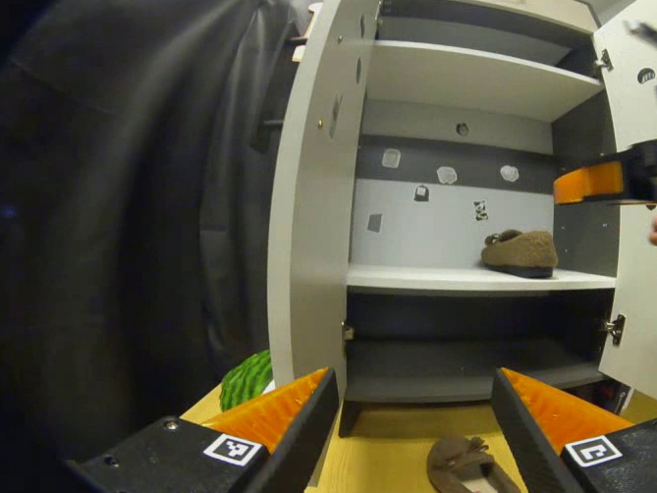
> Between the surface at (391, 461) and the surface at (394, 265), what's the distance? Round it. Reply in plain English.
Around 47 centimetres.
> How far does the surface at (462, 193) lie from the point of view of this shot? Round it. Reply in plain English.
Its depth is about 66 centimetres.
> Measure the surface at (479, 296) to the surface at (462, 193), straight line. Round it. Reply in plain English.
I'd say 27 centimetres.
> Tell me how far into the scene the surface at (479, 296) sits, measured from the camera. Round it. Reply in plain English.
The camera is 64 centimetres from the surface at (479, 296).
> Estimate depth: the surface at (228, 31). Round it. Reply in plain English.
69 centimetres.
> Which object lies further away from the lens, the surface at (238, 67) or the surface at (641, 363)? Reply in plain English.
I think the surface at (238, 67).
